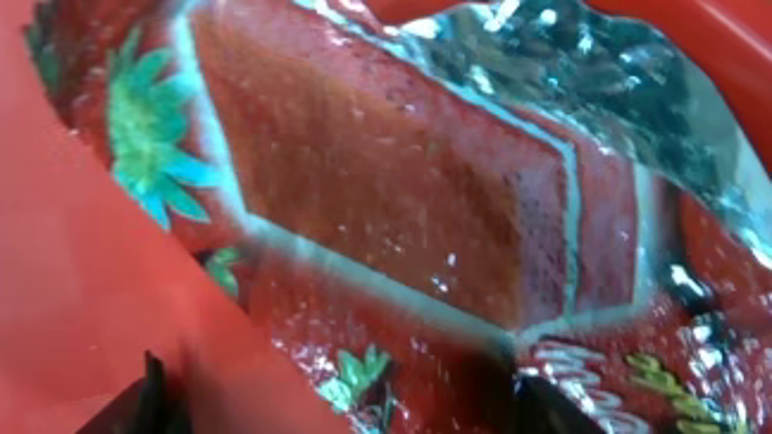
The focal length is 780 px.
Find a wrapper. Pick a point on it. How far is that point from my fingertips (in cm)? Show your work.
Where the fingertips would meet: at (342, 418), depth ≈ 9.5 cm
Wrapper: at (461, 187), depth ≈ 8.4 cm
Forward = object depth - fingertip depth = 8.4 - 9.5 = -1.1 cm
Right of the fingertips ≈ 1.3 cm
Down from the fingertips ≈ -2.9 cm
Distance = sqrt(forward^2 + right^2 + down^2) = sqrt((-1.1)^2 + 1.3^2 + (-2.9)^2) = 3.4 cm
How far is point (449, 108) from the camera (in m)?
0.08
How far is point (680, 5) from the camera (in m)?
0.08
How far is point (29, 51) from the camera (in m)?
0.09
